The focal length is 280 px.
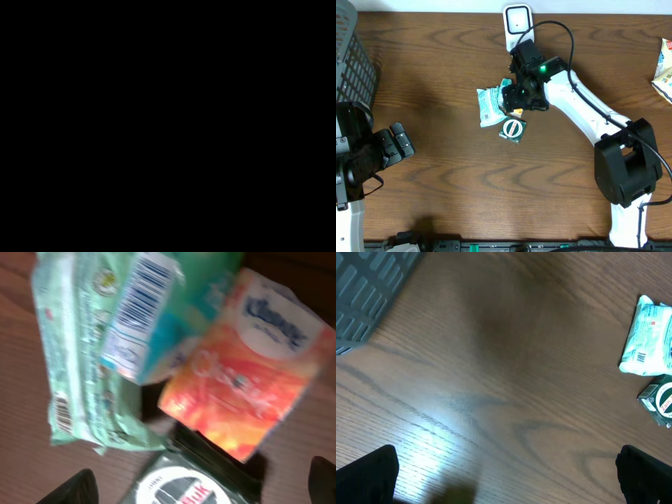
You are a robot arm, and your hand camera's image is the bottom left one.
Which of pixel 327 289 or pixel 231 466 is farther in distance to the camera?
pixel 231 466

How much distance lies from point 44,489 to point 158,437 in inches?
4.89

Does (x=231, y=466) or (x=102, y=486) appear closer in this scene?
(x=231, y=466)

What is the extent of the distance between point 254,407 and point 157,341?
5.2 cm

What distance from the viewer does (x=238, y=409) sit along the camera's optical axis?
124 mm

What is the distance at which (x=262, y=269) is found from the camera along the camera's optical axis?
0.441 feet

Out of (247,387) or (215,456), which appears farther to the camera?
(215,456)

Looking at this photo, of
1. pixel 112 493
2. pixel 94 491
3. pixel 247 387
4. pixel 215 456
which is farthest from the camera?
pixel 112 493

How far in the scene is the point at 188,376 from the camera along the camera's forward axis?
12.7 centimetres

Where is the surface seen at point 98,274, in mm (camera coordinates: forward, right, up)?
(122, -29, 43)

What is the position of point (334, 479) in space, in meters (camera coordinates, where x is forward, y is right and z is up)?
(0.073, 0.046, -0.028)

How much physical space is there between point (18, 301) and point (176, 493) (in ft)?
0.49

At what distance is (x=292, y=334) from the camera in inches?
4.39

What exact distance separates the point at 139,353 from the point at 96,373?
35mm

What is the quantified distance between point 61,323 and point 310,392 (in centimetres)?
12.8

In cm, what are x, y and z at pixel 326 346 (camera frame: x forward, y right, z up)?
(10.9, 6.5, 1.3)

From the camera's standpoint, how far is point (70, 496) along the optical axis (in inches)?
3.13

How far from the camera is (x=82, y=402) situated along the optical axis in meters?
0.14

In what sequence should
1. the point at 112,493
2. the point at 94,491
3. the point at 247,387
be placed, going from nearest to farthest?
the point at 94,491 → the point at 247,387 → the point at 112,493

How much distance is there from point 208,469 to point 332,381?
0.08 m

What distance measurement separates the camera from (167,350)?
111 mm

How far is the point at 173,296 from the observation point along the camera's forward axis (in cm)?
10.2

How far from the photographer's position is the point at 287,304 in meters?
0.11
